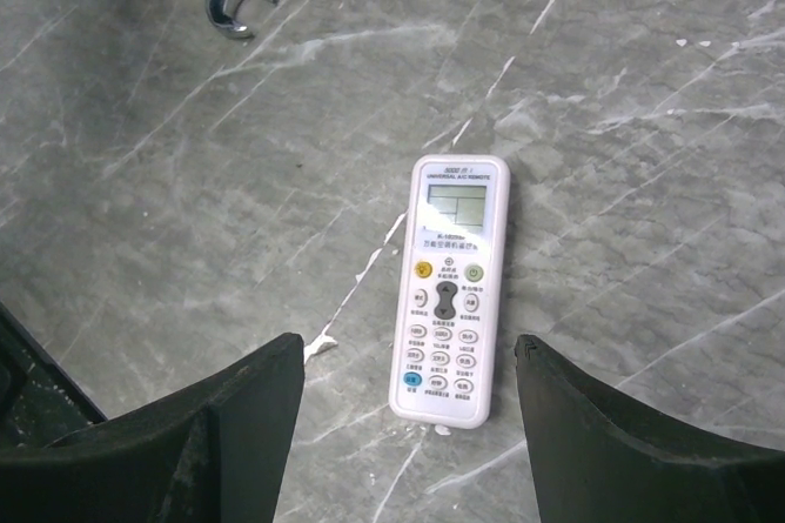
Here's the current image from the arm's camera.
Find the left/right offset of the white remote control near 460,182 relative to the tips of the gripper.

0.022 m right, more or less.

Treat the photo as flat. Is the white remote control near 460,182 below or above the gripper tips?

In the photo, the white remote control near 460,182 is above the gripper tips.

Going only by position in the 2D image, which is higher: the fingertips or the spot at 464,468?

In the 2D image, the fingertips appear higher than the spot at 464,468.

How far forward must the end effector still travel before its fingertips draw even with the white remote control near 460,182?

0.116 m in the pointing direction.

